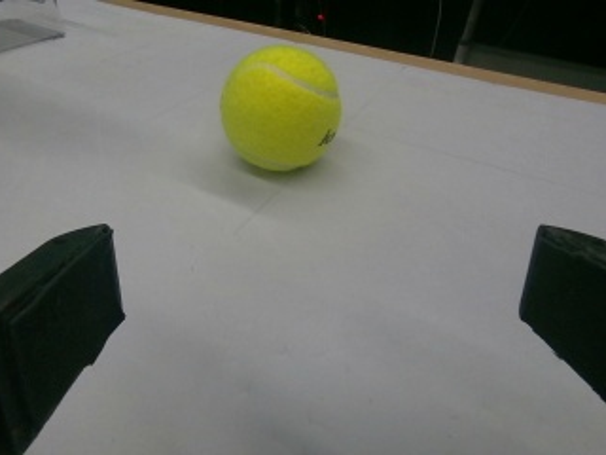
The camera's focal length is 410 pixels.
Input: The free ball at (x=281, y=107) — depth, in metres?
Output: ~0.199 metres
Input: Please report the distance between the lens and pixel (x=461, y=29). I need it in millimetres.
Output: ~1436 millimetres
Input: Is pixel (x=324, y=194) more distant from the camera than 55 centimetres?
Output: nope
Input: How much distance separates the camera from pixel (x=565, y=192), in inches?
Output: ~9.7 inches
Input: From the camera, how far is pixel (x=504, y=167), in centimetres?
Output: ~26.3 centimetres
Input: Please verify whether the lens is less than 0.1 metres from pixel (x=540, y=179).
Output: nope
